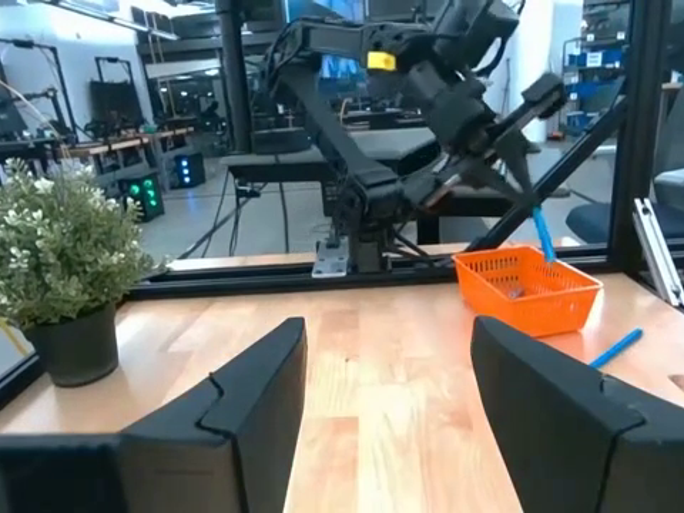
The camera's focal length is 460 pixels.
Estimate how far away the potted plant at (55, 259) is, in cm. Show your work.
Physical size ≈ 14.1 cm
Endpoints: (12, 323), (102, 191)
Apparent size = √((102 - 12)² + (323 - 191)²) = 160 px
Depth = focal length · physical size / apparent size = 460 · 14.1 / 160 = 40.5 cm
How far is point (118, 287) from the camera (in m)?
0.44
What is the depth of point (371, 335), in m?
0.53
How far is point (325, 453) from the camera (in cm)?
35.8
